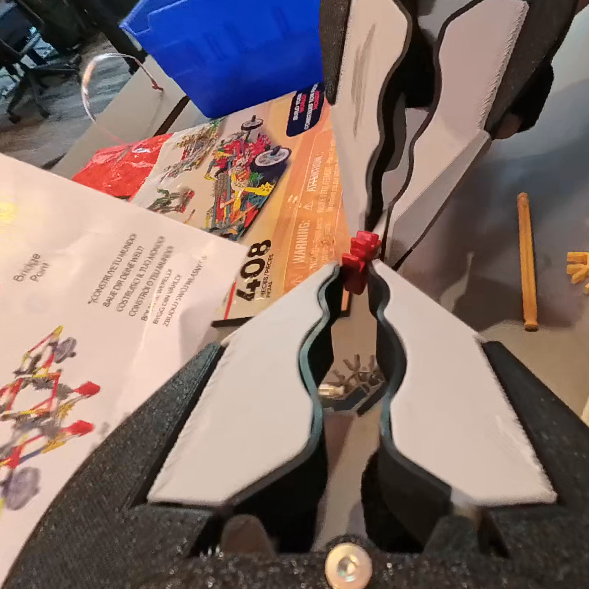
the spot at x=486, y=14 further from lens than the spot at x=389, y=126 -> no
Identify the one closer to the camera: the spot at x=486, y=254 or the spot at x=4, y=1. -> the spot at x=486, y=254
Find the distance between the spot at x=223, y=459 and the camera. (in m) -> That's 0.071 meters.
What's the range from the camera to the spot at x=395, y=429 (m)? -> About 0.072 meters from the camera.
